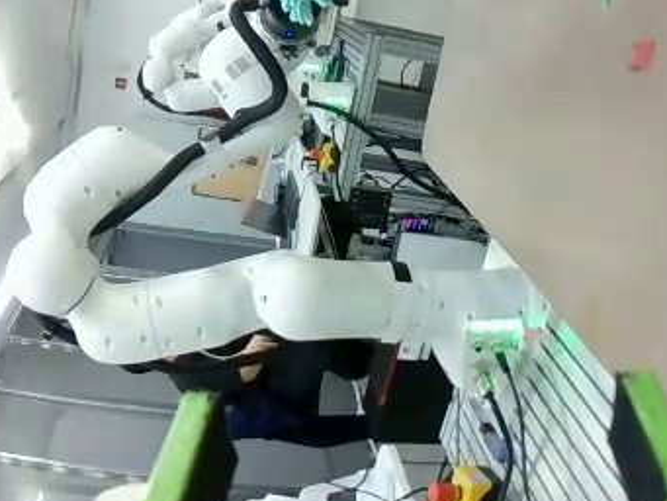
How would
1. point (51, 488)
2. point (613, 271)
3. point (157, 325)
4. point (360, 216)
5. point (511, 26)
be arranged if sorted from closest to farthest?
point (613, 271)
point (511, 26)
point (157, 325)
point (360, 216)
point (51, 488)

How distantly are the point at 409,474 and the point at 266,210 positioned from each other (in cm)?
224.2

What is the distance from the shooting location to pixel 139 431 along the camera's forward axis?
4.351 meters

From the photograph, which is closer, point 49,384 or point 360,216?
point 360,216

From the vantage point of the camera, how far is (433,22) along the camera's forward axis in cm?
323.2

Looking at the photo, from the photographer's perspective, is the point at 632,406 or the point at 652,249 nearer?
the point at 632,406

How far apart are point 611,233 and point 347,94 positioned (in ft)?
6.537

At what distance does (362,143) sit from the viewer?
7.902ft

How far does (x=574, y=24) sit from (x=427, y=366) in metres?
1.817

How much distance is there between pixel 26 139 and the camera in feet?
15.272

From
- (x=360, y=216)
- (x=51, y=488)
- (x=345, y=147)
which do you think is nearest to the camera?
(x=345, y=147)

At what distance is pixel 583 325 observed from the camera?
600 mm

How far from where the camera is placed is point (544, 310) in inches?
36.77

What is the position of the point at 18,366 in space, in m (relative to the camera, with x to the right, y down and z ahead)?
(-2.093, 0.791, 4.338)

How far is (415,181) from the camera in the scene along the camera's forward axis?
2.572 meters

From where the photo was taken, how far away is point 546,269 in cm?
68.0

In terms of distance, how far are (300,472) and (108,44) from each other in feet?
13.106

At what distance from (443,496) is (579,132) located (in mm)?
616

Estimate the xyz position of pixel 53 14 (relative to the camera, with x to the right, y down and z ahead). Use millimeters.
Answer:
(-2131, -1730, 4820)

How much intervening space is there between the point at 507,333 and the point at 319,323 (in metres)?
0.266

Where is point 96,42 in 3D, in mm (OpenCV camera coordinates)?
(-2088, -1780, 5737)

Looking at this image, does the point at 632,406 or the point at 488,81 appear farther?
the point at 488,81

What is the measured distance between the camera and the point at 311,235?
8.300 ft
